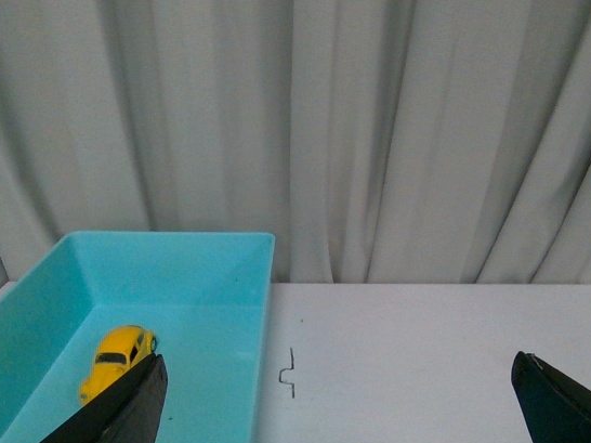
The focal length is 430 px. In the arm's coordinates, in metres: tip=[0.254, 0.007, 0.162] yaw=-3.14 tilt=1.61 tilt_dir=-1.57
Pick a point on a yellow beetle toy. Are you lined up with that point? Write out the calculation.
Yellow beetle toy: at (117, 357)
Where the gripper would land if it went straight down: below the image
Gap right in the image: about -0.174 m
Gap up in the image: about 0.244 m
Image right, in the arm's axes = (cos(yaw), sin(yaw)) = (cos(-3.14), sin(-3.14)) = (-1.000, -0.002)
Image up, in the arm's axes = (-sin(yaw), cos(yaw)) = (0.002, -1.000)
Move = gap right * image right + gap up * image up = -0.174 * (-1.000, -0.002) + 0.244 * (0.002, -1.000) = (0.174, -0.244) m
Target = tip + move = (0.254, 0.007) + (0.174, -0.244) = (0.428, -0.237) m
Length of the move = sqrt(0.174^2 + (-0.244)^2) = 0.300 m
Lined up (within 0.02 m)? 0.300 >= 0.02, so no
